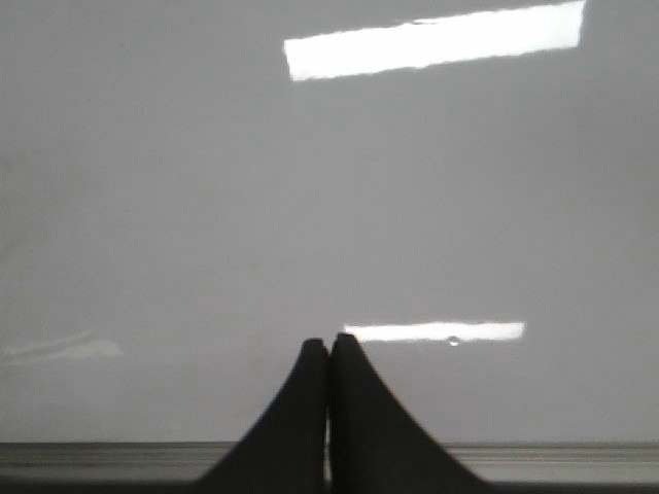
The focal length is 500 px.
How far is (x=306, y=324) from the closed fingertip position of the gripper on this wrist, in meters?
0.152

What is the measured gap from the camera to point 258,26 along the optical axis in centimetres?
30.4

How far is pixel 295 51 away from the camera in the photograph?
298 mm

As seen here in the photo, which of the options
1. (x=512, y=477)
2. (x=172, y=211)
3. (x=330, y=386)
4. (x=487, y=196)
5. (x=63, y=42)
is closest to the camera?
(x=330, y=386)

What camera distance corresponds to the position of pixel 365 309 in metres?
0.265

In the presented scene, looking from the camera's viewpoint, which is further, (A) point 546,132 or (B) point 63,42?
(B) point 63,42

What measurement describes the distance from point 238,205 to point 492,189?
0.457 ft

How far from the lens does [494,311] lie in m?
0.257

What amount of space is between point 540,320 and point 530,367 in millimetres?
24

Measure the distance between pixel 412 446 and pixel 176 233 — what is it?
238mm

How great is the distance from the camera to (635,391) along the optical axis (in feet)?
0.799

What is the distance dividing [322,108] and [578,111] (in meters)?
0.137

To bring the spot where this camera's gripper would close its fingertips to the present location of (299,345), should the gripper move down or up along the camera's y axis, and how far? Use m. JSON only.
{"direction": "down", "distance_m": 0.026}

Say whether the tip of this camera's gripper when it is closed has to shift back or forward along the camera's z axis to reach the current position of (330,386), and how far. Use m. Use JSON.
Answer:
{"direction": "back", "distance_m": 0.025}

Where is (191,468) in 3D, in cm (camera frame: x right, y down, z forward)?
(-7.1, 11.6, 25.4)

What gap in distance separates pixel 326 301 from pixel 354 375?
175 millimetres

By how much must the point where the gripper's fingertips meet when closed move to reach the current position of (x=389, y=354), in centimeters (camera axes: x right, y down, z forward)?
(2.8, 2.9, 14.3)

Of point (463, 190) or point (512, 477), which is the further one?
point (463, 190)

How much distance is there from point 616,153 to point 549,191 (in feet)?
0.130

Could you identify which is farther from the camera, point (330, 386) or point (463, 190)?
point (463, 190)

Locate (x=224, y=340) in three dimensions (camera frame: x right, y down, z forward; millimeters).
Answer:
(-58, 56, 271)

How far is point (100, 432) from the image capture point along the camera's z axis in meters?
0.269

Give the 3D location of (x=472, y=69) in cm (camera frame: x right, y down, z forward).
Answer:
(7.7, -9.3, 28.1)

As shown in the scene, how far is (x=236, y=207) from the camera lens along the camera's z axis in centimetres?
28.4

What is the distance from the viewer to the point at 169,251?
28.4 cm

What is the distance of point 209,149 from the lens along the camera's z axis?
29.3 cm

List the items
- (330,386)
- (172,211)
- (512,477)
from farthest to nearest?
(172,211) → (512,477) → (330,386)
